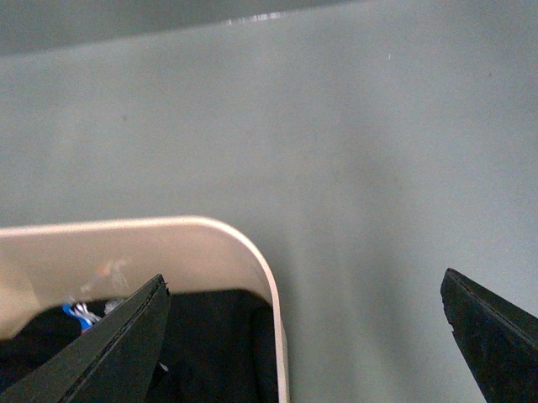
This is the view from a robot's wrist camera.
Input: Does the TCP fall short of the black garment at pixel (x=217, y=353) after 4.2 centimetres along its heading? (yes/no)
Output: yes
Input: what's the side-to-side gap from the fingers to the black garment
Report lengths in cm. Roughly is fine. Spell it out.
Output: five centimetres left
Input: In the gripper's own coordinates, how far up or down is the black garment from its approach axis? Report lengths in cm. Roughly is fine. Spell it out.
Output: sixteen centimetres down
